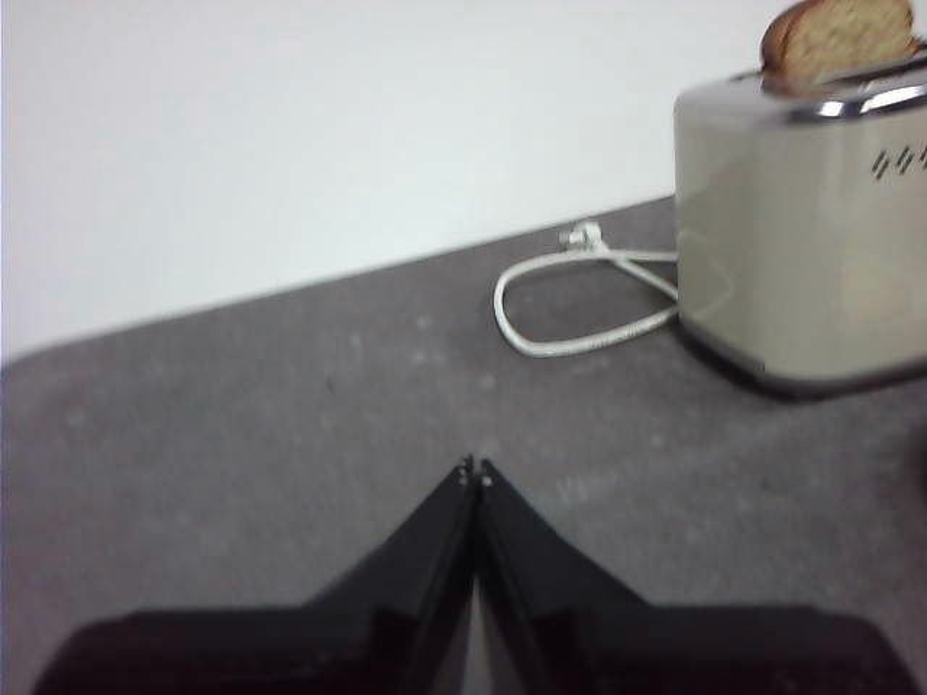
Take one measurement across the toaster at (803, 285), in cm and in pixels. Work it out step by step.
Actual size ≈ 16.7 cm
Edge pixels: (800, 99), (805, 392)
Size in pixels = √((805 - 800)² + (392 - 99)²) = 293 px
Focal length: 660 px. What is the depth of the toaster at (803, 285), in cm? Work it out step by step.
Distance from the camera = focal length · actual size / size in pixels = 660 · 16.7 / 293 = 37.6 cm
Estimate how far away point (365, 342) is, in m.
0.60
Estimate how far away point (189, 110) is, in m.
0.67
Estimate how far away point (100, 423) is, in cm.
53.9
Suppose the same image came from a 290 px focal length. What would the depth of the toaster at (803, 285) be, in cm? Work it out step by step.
Distance from the camera = focal length · actual size / size in pixels = 290 · 16.7 / 293 = 16.5 cm
